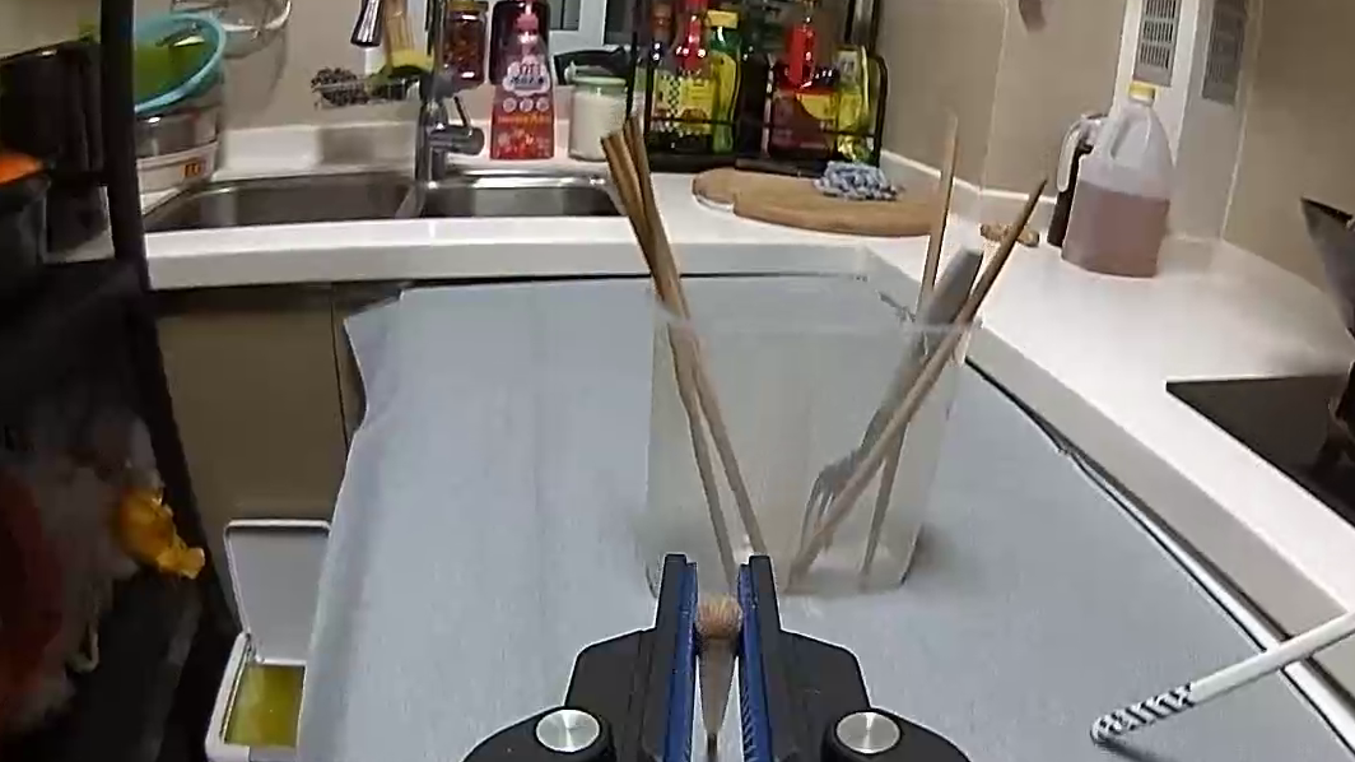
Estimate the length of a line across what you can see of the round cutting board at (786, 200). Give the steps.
True size ≈ 32.2 cm
Edge pixels: (693, 190), (934, 218)
Size in the image = √((934 - 693)² + (218 - 190)²) = 243 px
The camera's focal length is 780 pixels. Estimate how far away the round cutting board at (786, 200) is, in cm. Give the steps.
Depth = focal length × true size / size in the image = 780 × 32.2 / 243 = 103.4 cm
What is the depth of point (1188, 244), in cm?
97.2
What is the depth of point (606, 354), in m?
0.65
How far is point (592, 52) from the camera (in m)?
1.29
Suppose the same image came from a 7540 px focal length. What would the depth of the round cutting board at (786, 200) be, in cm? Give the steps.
Depth = focal length × true size / size in the image = 7540 × 32.2 / 243 = 999.1 cm
